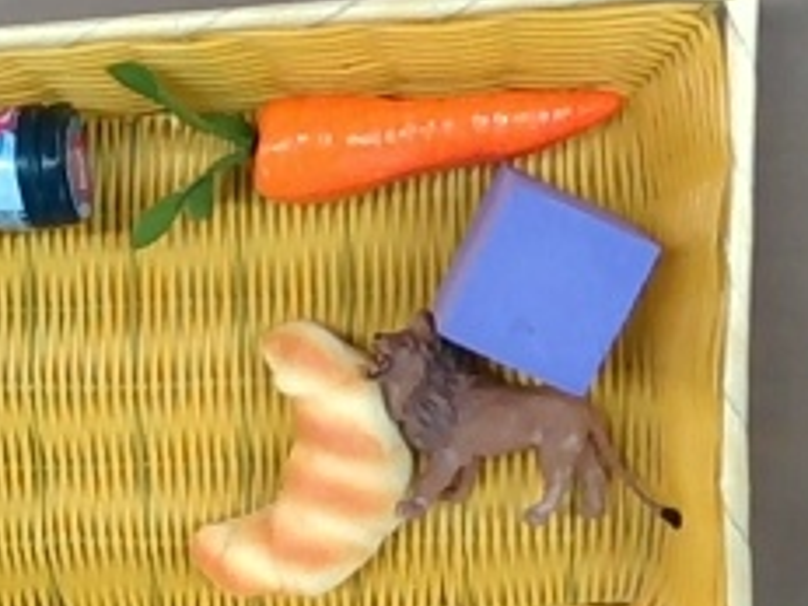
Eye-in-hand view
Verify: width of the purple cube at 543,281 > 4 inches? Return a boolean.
False
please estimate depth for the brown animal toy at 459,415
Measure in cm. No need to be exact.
Roughly 53 centimetres
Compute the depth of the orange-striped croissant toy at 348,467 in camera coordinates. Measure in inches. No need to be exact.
Roughly 21 inches
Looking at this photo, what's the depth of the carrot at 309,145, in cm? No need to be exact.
Roughly 51 centimetres
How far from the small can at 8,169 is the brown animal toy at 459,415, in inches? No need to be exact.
Roughly 8 inches
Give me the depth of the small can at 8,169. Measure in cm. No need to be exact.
Roughly 51 centimetres
